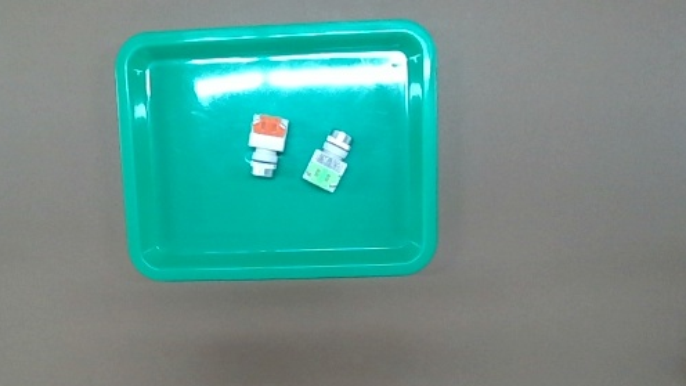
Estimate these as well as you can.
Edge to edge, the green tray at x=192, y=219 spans 33cm.
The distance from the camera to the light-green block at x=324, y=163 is 56cm.
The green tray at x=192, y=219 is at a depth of 60cm.
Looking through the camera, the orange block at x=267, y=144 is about 55cm away.
